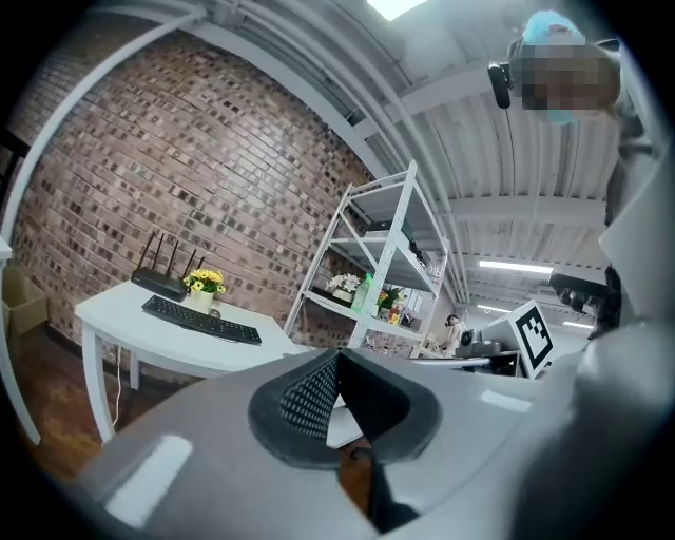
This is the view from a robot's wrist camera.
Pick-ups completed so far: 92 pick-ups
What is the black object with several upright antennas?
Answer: A Wi-Fi router
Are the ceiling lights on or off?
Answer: On
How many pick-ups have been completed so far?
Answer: 92 pick-ups
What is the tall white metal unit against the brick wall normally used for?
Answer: Storing things on shelves
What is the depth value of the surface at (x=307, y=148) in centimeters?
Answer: 104.2 centimeters.
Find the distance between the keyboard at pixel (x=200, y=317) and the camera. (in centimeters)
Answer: 47.0 centimeters.
